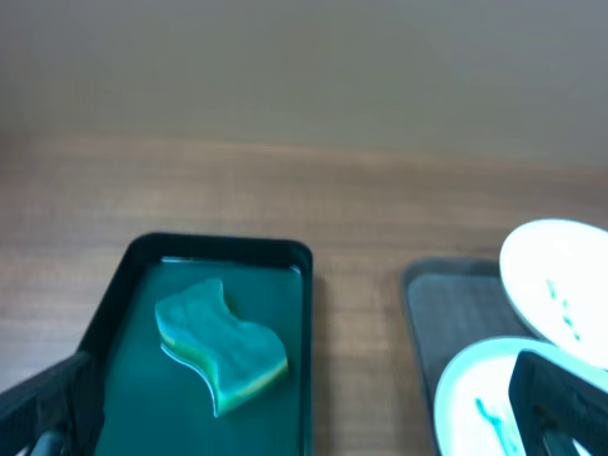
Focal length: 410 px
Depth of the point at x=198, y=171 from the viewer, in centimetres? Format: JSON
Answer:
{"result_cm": 60.0}
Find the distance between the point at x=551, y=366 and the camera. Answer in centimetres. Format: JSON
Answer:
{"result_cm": 8.1}
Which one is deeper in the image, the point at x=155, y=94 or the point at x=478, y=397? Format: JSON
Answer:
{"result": "point at x=155, y=94"}
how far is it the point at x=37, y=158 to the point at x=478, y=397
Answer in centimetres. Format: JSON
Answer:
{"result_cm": 64.9}
